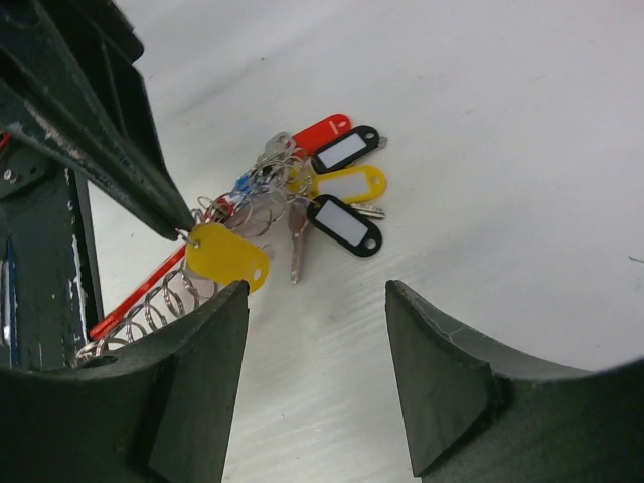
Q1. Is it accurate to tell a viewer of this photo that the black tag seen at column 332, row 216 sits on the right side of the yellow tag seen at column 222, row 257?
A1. yes

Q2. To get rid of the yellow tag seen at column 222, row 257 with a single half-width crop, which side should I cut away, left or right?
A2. left

